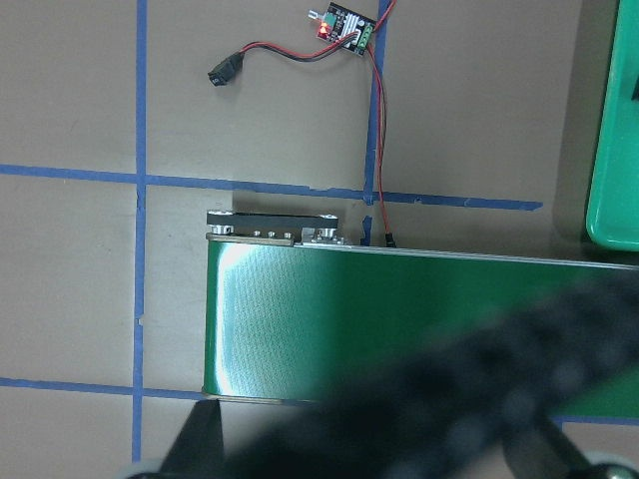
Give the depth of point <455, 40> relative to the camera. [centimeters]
46.9 cm
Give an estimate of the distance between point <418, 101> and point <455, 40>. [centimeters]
7.0 cm
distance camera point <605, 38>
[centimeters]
46.9 cm
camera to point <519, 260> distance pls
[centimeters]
42.7 cm
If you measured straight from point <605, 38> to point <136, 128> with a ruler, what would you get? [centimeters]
48.9 cm
